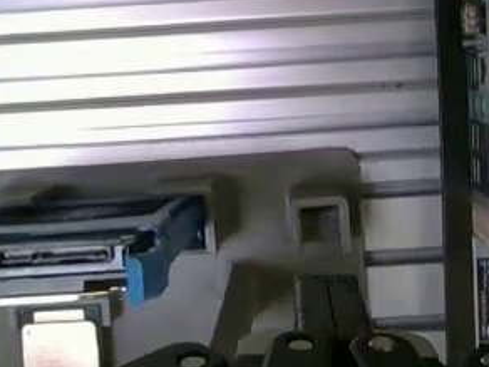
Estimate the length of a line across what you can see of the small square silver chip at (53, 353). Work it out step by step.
Real span ≈ 4.6 cm
Edges: (22, 357), (103, 347)
Span in pixels = sqrt((103 - 22)^2 + (357 - 347)^2) = 82 px
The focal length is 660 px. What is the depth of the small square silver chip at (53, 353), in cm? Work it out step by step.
Depth = focal length * real span / span in pixels = 660 * 4.6 / 82 = 37.0 cm
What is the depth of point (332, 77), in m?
0.376
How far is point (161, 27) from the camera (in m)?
0.378
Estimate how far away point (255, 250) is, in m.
0.375
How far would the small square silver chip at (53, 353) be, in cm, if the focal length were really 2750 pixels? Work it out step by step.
Depth = focal length * real span / span in pixels = 2750 * 4.6 / 82 = 154.3 cm
